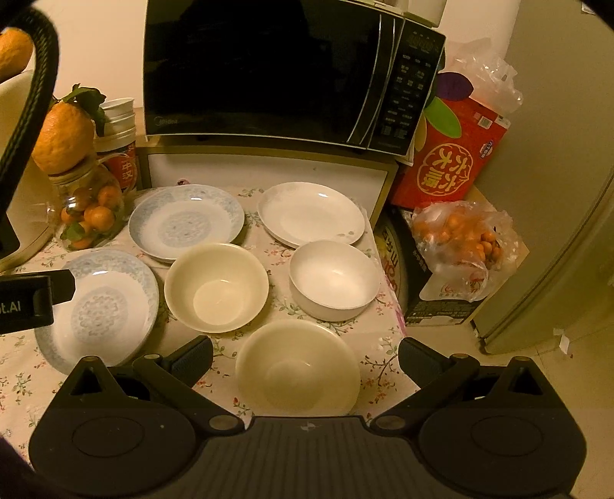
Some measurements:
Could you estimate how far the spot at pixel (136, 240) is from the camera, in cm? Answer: about 34.4 centimetres
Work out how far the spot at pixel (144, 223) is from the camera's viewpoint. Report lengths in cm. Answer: about 38.1 centimetres
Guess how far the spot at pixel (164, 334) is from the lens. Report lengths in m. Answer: about 0.280 metres
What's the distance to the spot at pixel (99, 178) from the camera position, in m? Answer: about 0.311 metres
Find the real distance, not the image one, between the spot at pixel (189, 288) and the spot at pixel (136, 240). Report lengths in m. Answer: about 0.123 metres
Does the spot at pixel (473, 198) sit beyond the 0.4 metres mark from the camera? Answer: yes
